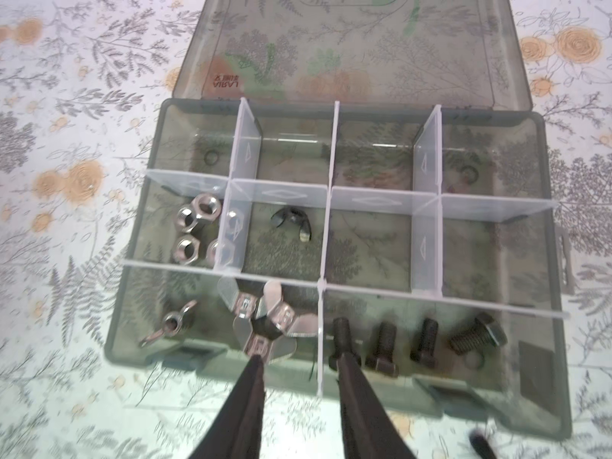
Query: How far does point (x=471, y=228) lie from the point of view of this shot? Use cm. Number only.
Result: 22.1
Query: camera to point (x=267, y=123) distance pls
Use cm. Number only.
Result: 23.0
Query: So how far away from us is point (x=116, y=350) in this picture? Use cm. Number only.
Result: 18.3
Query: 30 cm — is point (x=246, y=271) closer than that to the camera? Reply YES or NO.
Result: YES
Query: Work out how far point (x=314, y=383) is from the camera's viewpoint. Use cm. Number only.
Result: 17.9
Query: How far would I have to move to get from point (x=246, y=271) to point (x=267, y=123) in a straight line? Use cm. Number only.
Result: 12.6
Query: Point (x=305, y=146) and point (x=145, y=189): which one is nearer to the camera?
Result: point (x=145, y=189)
